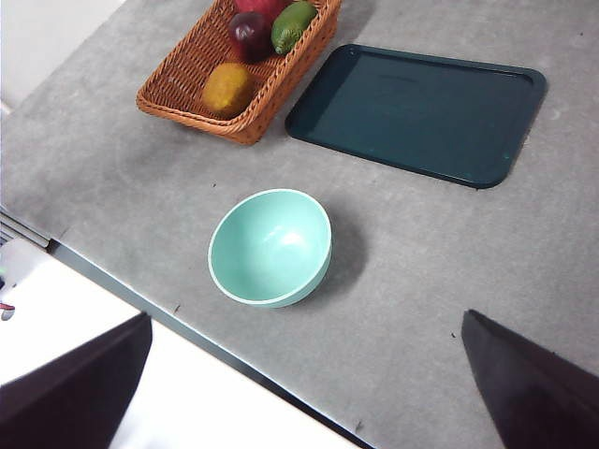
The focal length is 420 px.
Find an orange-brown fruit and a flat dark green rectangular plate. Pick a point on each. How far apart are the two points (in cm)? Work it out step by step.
Orange-brown fruit: pixel (226, 89), depth ≈ 52.1 cm
Flat dark green rectangular plate: pixel (416, 112), depth ≈ 48.3 cm
Difference in the image plane ≈ 22.7 cm
Depth difference = 52.1 - 48.3 = 3.8 cm
Total distance = √(difference in the image plane² + depth difference²) = √(22.7² + 3.8²) = 23.0 cm
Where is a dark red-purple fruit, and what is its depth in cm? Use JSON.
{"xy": [250, 31], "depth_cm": 56.2}
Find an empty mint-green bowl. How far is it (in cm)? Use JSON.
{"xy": [270, 247], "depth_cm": 44.1}
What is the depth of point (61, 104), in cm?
71.2
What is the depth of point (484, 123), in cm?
44.9
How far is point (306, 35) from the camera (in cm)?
51.9
